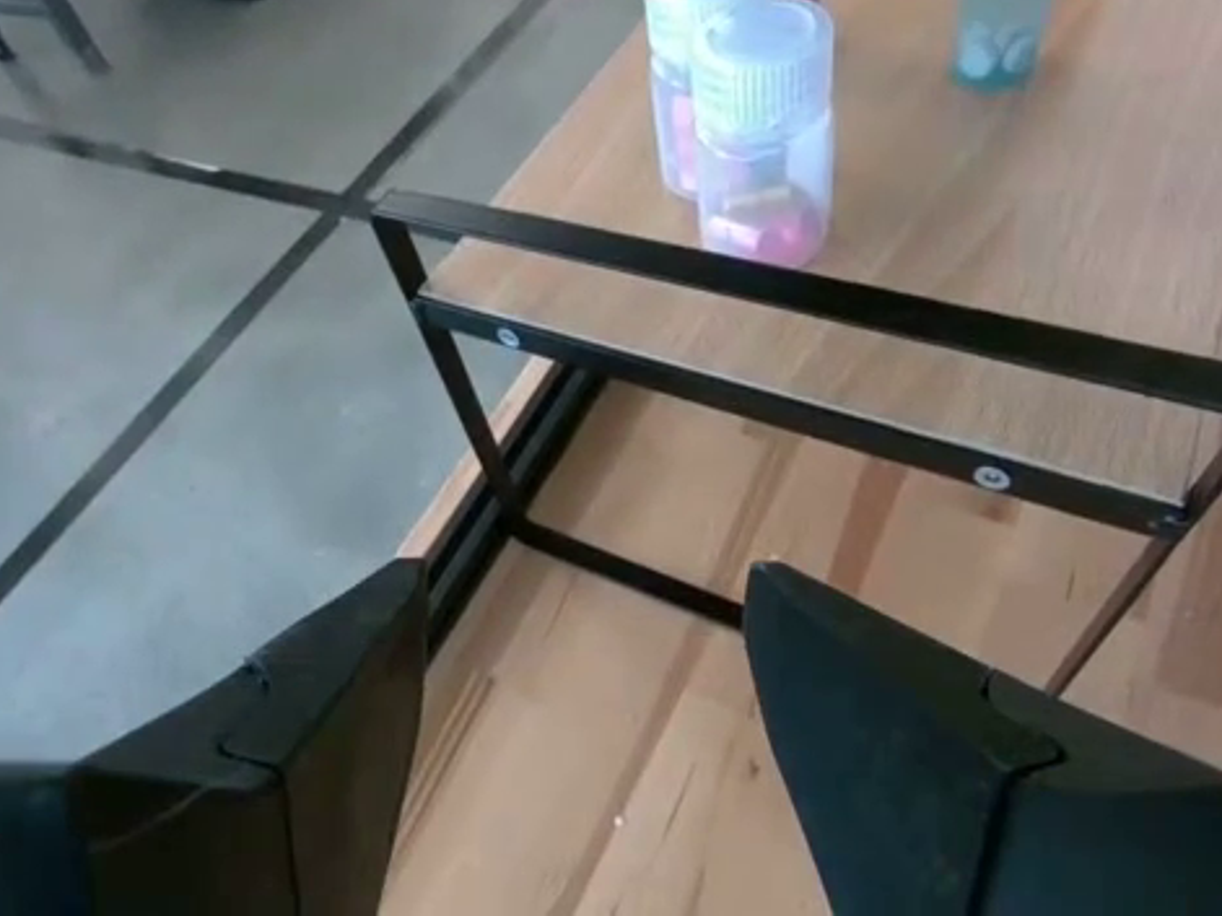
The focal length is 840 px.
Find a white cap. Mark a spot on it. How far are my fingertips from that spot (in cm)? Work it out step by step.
Where the fingertips would meet: at (605, 603), depth ≈ 11.0 cm
White cap: at (761, 63), depth ≈ 19.4 cm
Ahead = object depth - fingertip depth = 19.4 - 11.0 = 8.4 cm
Right of the fingertips ≈ 4.4 cm
Down from the fingertips ≈ -11.0 cm
Distance = √(ahead² + right² + down²) = √(8.4² + 4.4² + (-11.0)²) = 14.5 cm
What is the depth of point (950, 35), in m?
0.268
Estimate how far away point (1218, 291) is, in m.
0.190
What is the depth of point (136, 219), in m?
2.261
